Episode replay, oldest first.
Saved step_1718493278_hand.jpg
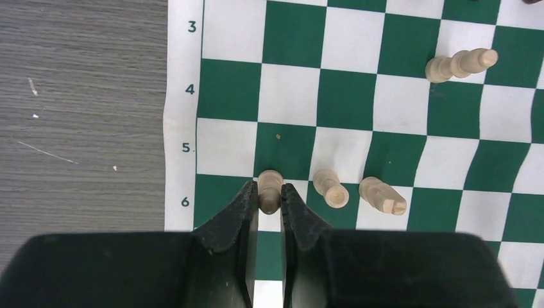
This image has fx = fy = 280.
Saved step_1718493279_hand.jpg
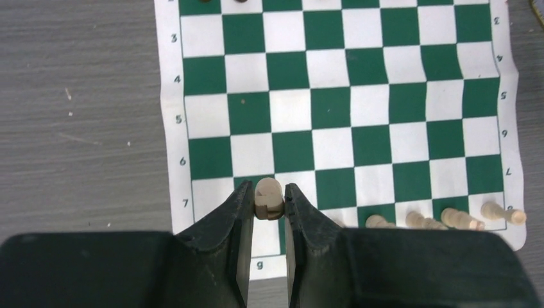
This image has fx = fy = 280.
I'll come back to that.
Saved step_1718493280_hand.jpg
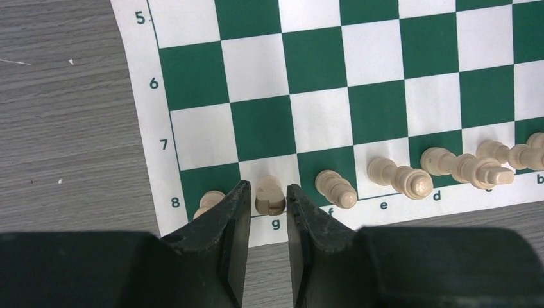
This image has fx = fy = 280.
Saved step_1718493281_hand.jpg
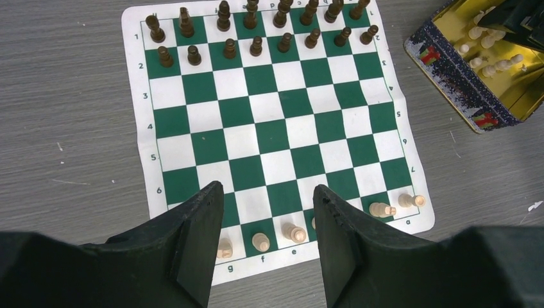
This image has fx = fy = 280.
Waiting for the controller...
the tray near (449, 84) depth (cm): 36.2
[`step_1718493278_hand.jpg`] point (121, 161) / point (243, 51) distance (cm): 10.5
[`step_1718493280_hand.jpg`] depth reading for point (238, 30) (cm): 16.4
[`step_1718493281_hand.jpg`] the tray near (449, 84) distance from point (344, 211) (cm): 35.3
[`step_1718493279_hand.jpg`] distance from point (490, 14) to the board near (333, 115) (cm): 18.5
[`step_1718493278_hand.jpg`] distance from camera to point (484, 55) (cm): 13.8
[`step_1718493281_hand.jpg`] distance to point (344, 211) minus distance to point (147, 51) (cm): -22.4
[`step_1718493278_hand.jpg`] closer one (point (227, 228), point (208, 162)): point (227, 228)
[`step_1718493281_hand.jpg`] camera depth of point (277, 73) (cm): 34.5
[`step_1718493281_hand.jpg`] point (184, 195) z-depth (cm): 30.5
